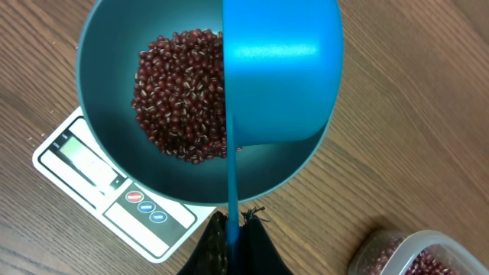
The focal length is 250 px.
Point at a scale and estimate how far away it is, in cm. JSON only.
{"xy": [153, 221], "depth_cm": 22.9}
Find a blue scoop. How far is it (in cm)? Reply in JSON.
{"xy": [284, 33], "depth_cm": 9.2}
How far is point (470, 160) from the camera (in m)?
0.327
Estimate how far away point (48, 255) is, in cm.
22.6
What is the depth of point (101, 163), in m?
0.221
